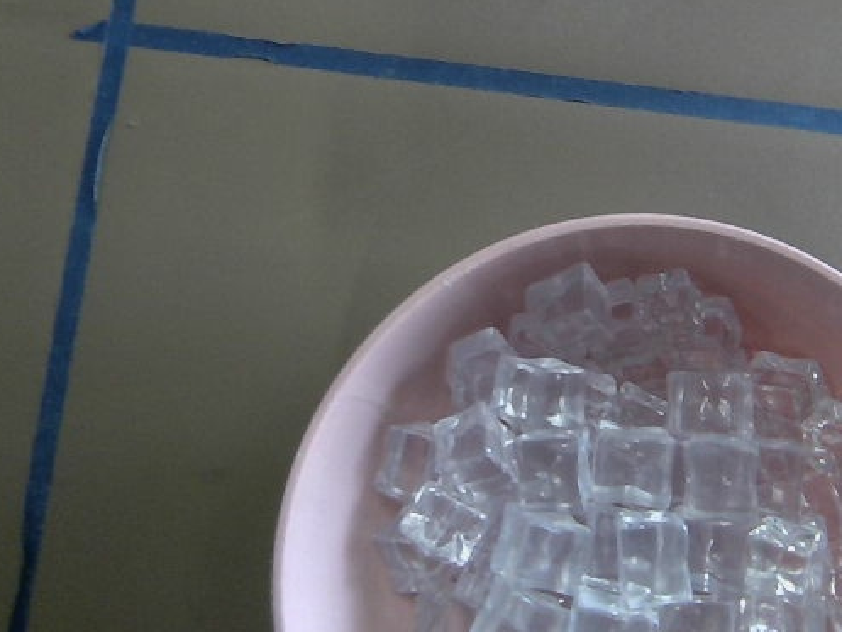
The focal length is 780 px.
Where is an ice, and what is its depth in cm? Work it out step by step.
Location: (631, 458)
Opposite edges: (592, 466), (672, 469)
Size in the image = sqrt((672 - 592)^2 + (469 - 466)^2) = 80 px
Physical size ≈ 2.6 cm
Distance from the camera = focal length * physical size / size in the image = 780 * 2.6 / 80 = 25.4 cm
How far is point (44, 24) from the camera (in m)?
0.325
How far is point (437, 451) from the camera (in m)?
0.257
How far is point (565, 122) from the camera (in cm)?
32.0
